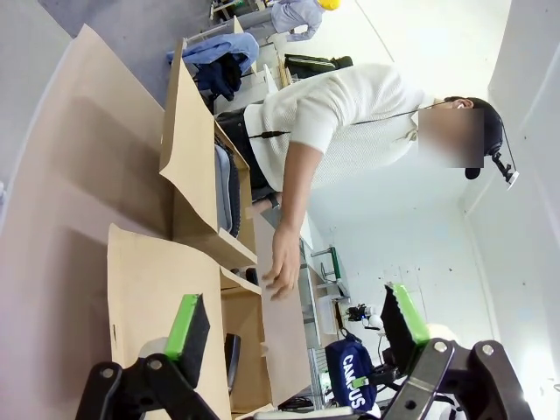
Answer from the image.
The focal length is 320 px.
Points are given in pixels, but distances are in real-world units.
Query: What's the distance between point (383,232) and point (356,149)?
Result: 3.49m
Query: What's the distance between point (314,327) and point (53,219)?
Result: 2.09m
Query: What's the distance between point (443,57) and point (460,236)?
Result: 2.38m
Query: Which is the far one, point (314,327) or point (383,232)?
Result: point (383,232)
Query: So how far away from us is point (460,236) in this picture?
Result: 3.84m
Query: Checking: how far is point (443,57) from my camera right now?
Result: 2.65m
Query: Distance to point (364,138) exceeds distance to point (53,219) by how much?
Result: 0.63m
